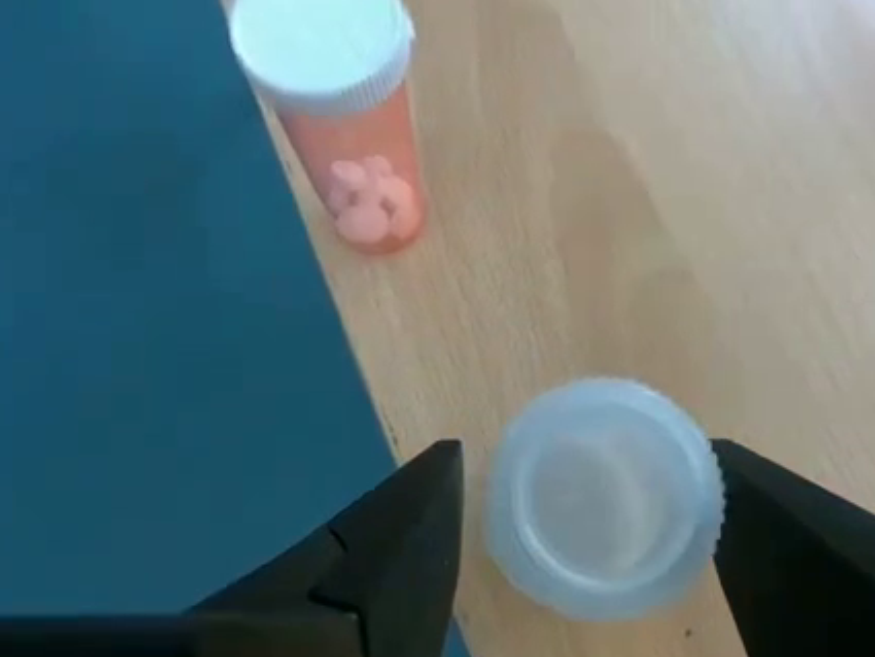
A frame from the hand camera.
Tell me how far the end effector's fingertips are from the white-capped bottle. Answer: ~0.7 in.
